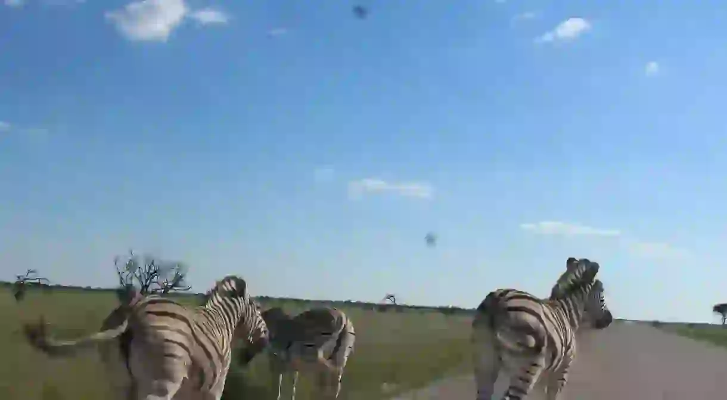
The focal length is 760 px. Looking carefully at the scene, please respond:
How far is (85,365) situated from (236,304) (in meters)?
9.28

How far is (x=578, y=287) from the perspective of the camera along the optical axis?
1090 centimetres

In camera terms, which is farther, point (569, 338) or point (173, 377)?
point (569, 338)

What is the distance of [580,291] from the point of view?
428 inches

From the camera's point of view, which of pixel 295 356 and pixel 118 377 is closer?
pixel 118 377

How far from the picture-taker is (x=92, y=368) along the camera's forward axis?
55.5 feet

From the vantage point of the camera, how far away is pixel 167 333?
6996mm

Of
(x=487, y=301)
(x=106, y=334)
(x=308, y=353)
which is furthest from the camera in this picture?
(x=308, y=353)

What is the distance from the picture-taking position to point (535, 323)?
879 cm

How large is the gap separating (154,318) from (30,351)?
13.0m

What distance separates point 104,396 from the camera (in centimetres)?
1307

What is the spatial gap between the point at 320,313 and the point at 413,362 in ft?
32.9

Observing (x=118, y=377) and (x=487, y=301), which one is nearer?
(x=118, y=377)

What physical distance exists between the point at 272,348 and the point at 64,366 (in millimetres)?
6107

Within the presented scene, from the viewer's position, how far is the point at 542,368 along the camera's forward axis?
29.1ft

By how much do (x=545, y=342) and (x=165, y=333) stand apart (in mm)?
4385

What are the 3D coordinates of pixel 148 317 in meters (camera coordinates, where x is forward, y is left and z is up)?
(7.01, 1.99, -1.08)

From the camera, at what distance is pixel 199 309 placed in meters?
8.83

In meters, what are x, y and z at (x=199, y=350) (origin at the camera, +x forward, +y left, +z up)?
(7.43, 1.61, -1.48)

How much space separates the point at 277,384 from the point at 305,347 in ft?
2.92

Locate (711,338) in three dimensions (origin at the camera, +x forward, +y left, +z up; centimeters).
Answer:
(5609, -2571, -1022)

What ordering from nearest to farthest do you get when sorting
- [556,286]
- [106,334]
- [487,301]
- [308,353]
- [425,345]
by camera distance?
1. [106,334]
2. [487,301]
3. [556,286]
4. [308,353]
5. [425,345]

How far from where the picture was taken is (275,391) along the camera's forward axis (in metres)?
13.4
